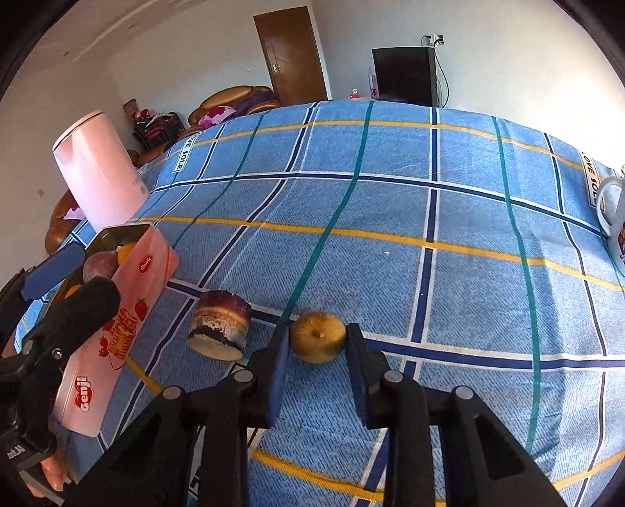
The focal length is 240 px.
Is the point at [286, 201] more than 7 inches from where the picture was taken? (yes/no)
Yes.
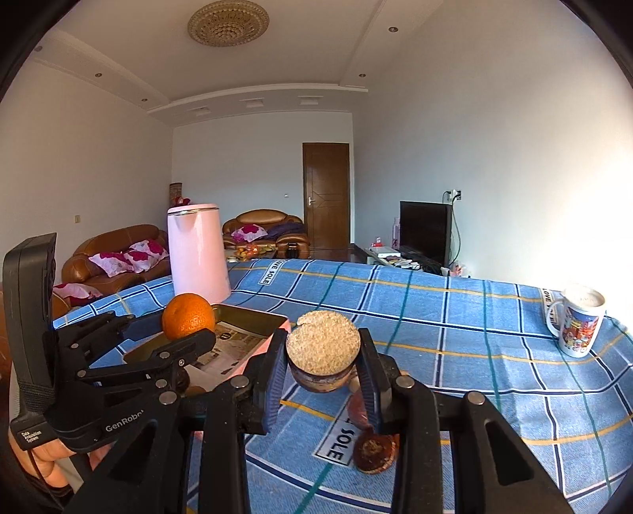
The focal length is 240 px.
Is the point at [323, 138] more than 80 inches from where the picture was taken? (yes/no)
Yes.
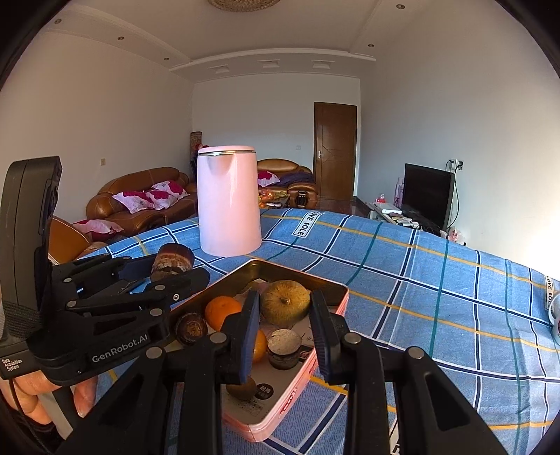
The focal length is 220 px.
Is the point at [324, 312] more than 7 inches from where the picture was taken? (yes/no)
No.
